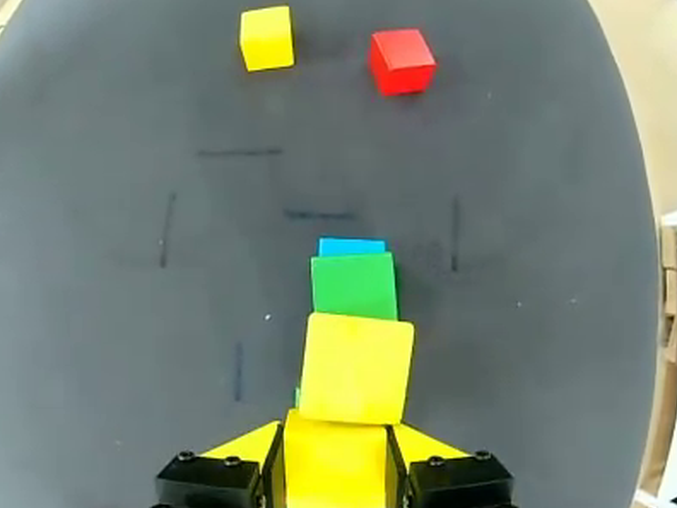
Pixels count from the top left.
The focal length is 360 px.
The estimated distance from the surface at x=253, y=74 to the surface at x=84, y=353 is 205 millimetres.
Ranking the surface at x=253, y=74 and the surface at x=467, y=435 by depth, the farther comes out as the surface at x=253, y=74.
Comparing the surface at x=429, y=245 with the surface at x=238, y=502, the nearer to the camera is the surface at x=238, y=502.
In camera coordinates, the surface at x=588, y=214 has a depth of 202 millimetres.
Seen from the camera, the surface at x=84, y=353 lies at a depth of 176 millimetres.
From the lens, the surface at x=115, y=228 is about 191 millimetres away.
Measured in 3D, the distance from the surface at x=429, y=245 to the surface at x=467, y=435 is 110 millimetres.
